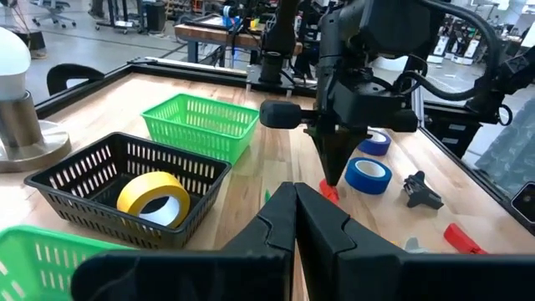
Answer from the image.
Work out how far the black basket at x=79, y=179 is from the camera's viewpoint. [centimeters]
about 29.1 centimetres
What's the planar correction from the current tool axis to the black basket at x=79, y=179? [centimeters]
left: 21.7 centimetres; down: 7.1 centimetres
